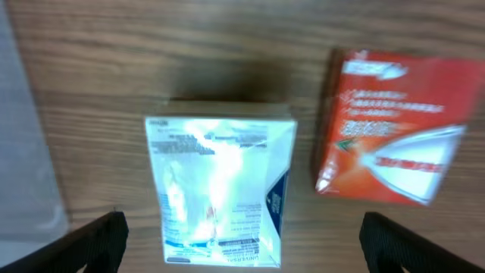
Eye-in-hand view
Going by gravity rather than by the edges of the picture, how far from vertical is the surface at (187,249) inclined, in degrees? 85°
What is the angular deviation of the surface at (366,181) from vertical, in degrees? 85°
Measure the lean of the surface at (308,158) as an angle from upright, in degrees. 90°
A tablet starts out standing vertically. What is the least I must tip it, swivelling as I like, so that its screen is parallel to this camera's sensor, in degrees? 68°
